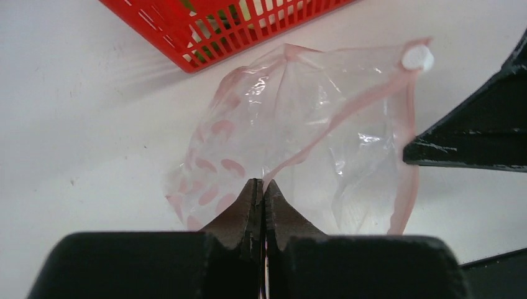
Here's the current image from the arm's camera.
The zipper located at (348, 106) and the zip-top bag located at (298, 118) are 70 millimetres apart.
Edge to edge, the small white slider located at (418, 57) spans 43 millimetres.
